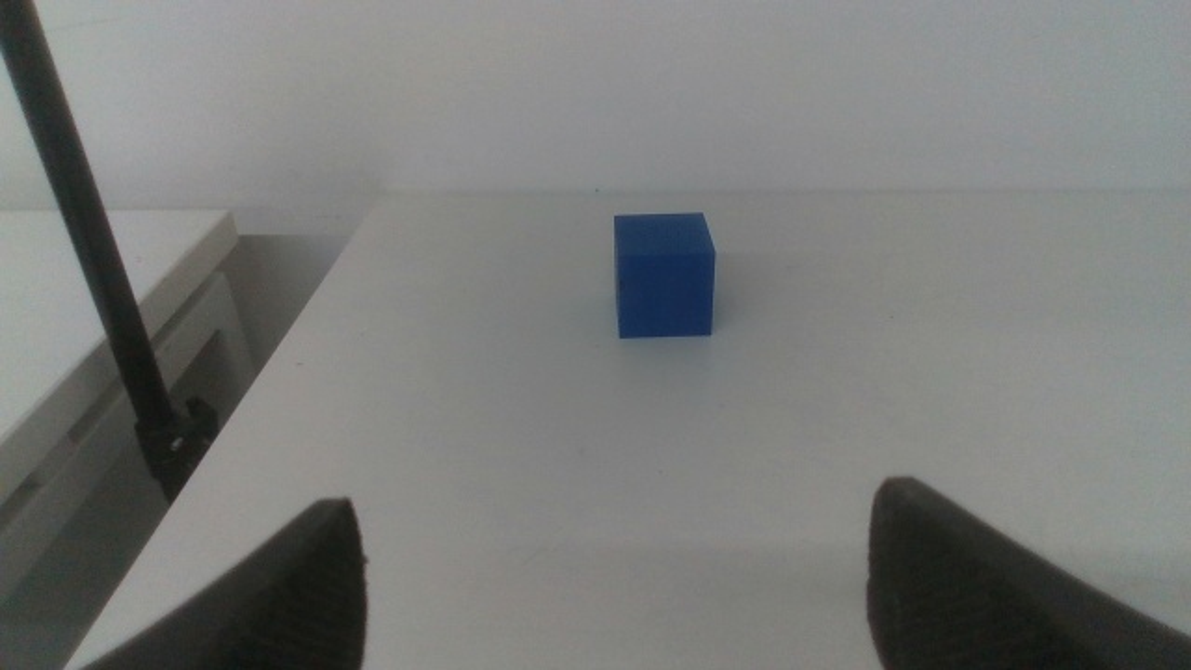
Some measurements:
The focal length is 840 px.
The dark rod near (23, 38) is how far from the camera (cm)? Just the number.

38.3

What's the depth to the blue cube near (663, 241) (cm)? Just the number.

43.7

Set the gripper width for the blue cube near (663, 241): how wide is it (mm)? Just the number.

50

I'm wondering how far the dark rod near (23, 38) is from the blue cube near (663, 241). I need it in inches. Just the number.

12.3

